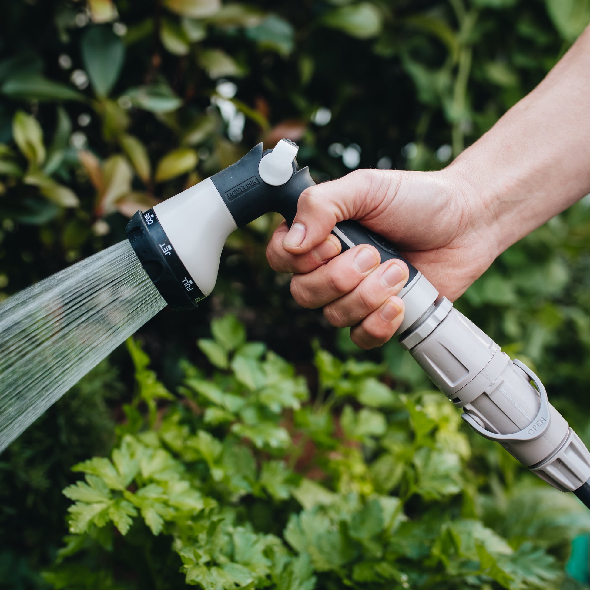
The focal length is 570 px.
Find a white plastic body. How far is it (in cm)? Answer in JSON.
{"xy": [197, 230], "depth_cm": 30.5}
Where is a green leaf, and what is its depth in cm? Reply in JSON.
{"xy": [102, 58], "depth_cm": 42.8}
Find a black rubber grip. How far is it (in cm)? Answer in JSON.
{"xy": [285, 202], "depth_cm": 32.5}
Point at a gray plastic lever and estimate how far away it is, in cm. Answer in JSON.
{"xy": [531, 427], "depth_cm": 30.7}
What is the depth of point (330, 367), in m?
0.435
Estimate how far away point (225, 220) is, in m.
0.315
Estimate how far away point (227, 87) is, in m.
0.534
